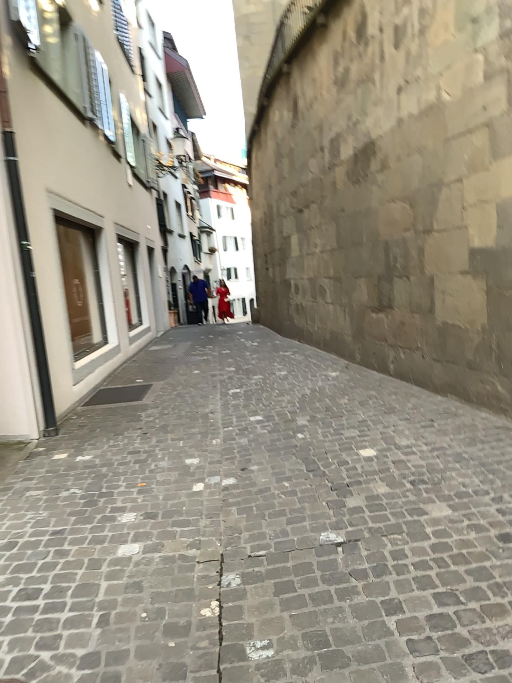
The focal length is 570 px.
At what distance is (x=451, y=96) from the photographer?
161 inches

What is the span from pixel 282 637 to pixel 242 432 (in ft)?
7.67

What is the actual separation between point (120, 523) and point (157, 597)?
73cm

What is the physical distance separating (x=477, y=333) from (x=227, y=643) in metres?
2.89

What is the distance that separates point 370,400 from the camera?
4.52 m

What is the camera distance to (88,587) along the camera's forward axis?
7.69 feet

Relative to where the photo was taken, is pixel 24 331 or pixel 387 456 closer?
pixel 387 456

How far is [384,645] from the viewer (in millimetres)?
1826

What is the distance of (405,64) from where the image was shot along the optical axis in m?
4.74

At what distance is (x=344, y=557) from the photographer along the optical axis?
2.34 metres

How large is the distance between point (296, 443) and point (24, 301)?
2.53 metres

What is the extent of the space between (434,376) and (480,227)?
129 cm

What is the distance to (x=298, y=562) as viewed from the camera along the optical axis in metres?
2.36

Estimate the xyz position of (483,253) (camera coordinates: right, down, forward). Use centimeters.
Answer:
(157, -55, 391)

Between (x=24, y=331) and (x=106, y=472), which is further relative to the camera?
(x=24, y=331)

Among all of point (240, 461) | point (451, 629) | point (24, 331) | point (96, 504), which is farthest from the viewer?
point (24, 331)

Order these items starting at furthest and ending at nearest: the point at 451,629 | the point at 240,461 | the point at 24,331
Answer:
the point at 24,331
the point at 240,461
the point at 451,629

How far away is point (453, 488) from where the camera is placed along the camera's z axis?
9.25 ft

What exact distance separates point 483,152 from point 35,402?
12.6 ft

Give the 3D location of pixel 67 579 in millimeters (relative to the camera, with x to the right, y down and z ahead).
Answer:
(-798, 1038, 2412)

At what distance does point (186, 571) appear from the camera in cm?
241

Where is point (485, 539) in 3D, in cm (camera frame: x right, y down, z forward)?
(95, 84, 234)
